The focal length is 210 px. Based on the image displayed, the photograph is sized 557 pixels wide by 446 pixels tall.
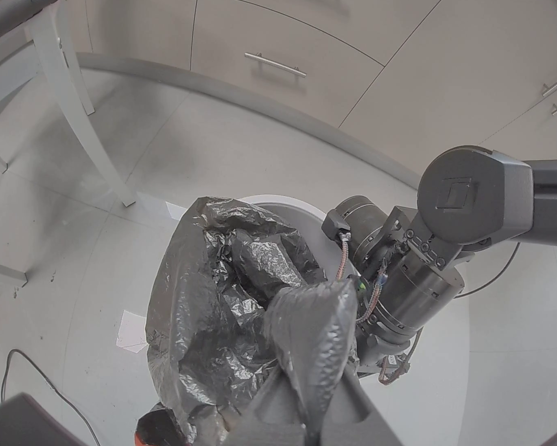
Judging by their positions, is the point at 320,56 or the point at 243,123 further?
the point at 243,123

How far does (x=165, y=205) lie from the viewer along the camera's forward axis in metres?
0.46

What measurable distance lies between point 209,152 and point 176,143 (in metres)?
0.09

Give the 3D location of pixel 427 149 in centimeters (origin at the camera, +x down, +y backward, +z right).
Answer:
(-23.9, -54.1, 45.9)

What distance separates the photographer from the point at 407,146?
0.56 m

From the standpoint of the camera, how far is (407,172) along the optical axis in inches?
26.23

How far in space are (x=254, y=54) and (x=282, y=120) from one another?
0.24 m

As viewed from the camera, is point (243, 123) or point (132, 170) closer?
point (132, 170)

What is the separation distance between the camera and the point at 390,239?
181 millimetres

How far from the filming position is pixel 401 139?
546mm

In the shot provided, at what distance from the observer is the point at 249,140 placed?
59.2 cm

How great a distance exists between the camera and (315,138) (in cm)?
67.2

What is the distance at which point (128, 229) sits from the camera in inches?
16.58

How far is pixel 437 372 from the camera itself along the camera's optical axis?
48.7 cm

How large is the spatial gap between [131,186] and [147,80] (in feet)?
1.34

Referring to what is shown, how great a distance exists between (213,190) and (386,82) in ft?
1.63

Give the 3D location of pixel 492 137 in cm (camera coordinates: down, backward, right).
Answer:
(-26.3, -39.8, 60.6)

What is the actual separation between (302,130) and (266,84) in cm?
20.2

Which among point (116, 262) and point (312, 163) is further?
point (312, 163)

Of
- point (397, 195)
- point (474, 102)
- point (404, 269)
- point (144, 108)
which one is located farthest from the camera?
point (397, 195)

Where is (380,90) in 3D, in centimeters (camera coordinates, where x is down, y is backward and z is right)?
(-33.6, -43.8, 24.3)

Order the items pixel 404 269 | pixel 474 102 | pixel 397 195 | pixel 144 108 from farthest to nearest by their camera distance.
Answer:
pixel 397 195 → pixel 144 108 → pixel 474 102 → pixel 404 269

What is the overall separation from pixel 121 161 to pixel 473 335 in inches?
52.40
